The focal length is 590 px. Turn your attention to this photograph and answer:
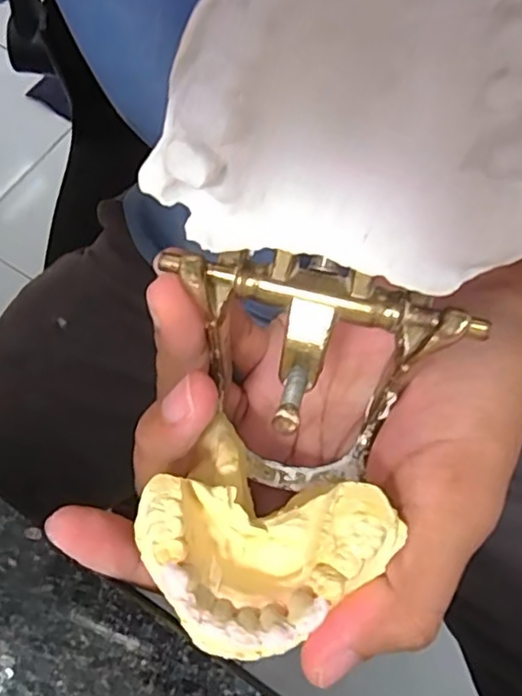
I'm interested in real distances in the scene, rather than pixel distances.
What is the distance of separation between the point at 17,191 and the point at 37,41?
724 mm

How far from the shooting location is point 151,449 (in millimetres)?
149

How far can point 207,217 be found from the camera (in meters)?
0.12

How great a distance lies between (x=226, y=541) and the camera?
0.14 metres

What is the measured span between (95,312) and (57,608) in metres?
0.34

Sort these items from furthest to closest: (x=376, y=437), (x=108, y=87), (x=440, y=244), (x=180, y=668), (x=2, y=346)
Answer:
(x=2, y=346) > (x=108, y=87) > (x=376, y=437) > (x=180, y=668) > (x=440, y=244)

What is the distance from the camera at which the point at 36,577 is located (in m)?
0.14

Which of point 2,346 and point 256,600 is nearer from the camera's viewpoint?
point 256,600

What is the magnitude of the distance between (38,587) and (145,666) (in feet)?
0.11

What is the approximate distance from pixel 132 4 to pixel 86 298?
0.25 meters

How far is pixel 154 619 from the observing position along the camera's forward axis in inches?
5.69

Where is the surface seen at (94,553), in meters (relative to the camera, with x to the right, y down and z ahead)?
(-0.042, 0.052, 0.145)

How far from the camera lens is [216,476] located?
0.506ft

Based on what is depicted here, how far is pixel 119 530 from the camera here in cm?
15.0

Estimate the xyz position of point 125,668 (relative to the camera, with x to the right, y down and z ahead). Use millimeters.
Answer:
(-33, 78, 139)

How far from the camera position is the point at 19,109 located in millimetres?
1163

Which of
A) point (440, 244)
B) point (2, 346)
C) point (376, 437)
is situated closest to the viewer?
point (440, 244)

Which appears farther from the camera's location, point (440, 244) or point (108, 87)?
point (108, 87)

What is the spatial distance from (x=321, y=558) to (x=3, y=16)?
131.5 centimetres

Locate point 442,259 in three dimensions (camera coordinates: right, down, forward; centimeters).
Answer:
(3.5, -1.7, 12.1)

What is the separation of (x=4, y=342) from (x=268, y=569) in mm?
351

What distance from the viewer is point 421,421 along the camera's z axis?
151 millimetres
